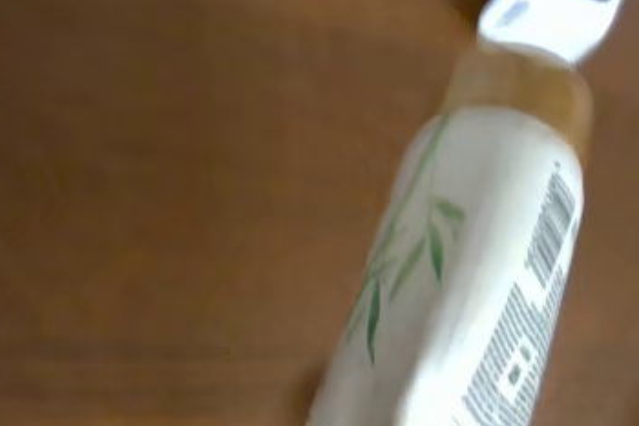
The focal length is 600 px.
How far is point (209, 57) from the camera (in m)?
0.389
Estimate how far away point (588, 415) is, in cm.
47.9
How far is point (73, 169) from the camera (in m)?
0.356
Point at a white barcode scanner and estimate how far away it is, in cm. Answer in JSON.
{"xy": [550, 11], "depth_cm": 42.5}
